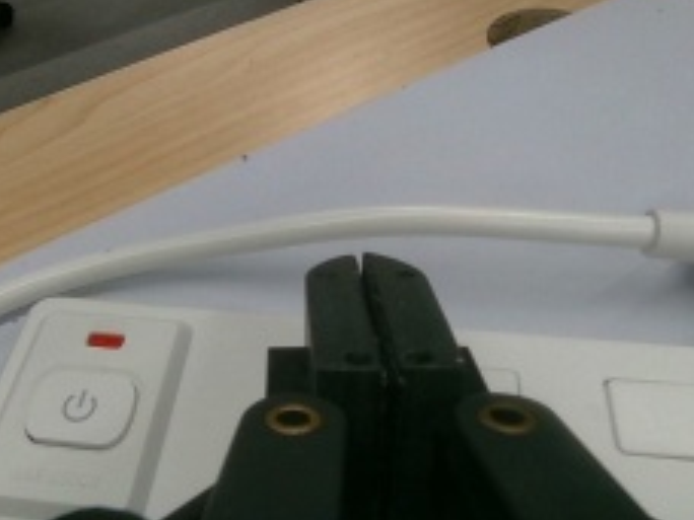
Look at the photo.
Q1. Is the power button seen at x=80, y=405 nearer to the camera than the point at x=339, y=460, or the other way round? Tell me briefly.
A1. The point at x=339, y=460.

Q2. Can you tell how far the strip seen at x=619, y=427 is from the camera? Answer in a sentence.
A2. Its depth is about 10.9 cm.

Q3. Is distance camera to the point at x=522, y=415 smaller than 12 cm?
A3. yes

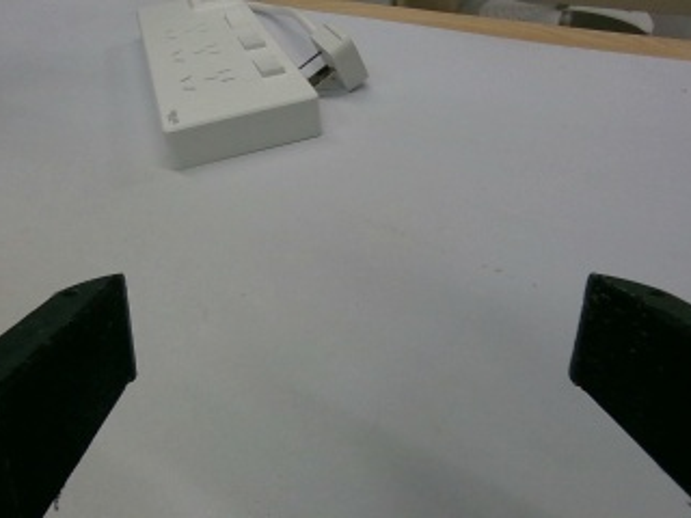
Q4. Is the strip seen at x=223, y=74 nearer to the camera than the point at x=638, y=475, or the other way round? Tell me briefly.
A4. The point at x=638, y=475.

Q5. Can you tell how far the point at x=193, y=182 is from the camera? Answer in a sentence.
A5. Its depth is about 24.2 cm.

Q6. Is distance camera to the point at x=78, y=439 smaller than 5 cm?
A6. no

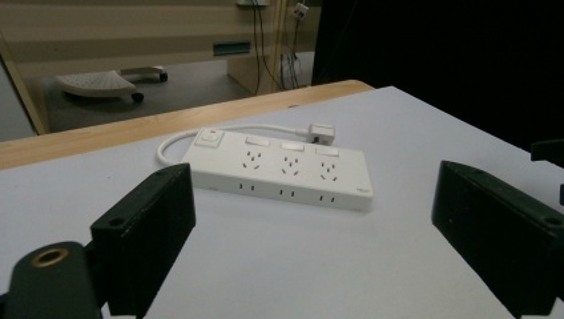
Q7. Is the point at x=297, y=104 nearer to the camera than the point at x=217, y=158, or the other way round? Tell me briefly.
A7. The point at x=217, y=158.

Q8. Can you tell how far the strip seen at x=280, y=168 is from the camera? Answer in a sentence.
A8. Its depth is about 32.6 cm.

Q9. Is distance camera to the point at x=289, y=20 smaller than 350 cm?
A9. yes

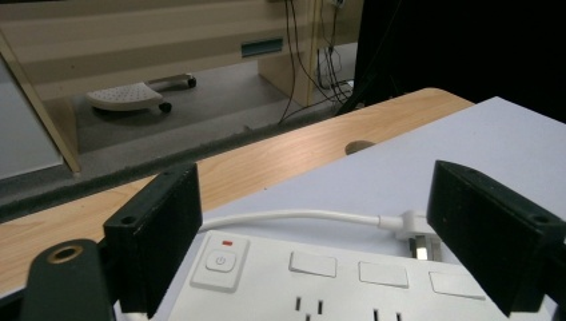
Q10. Is the point at x=529, y=167 nearer to the camera than the switch button seen at x=220, y=261, or the other way round? Tell me briefly.
A10. The switch button seen at x=220, y=261.

Q11. Can you tell how far the white plug seen at x=417, y=232 is from the camera? Answer in a sentence.
A11. Its depth is about 20.2 cm.

Q12. Is distance camera to the point at x=330, y=171 smaller than 10 cm?
A12. no

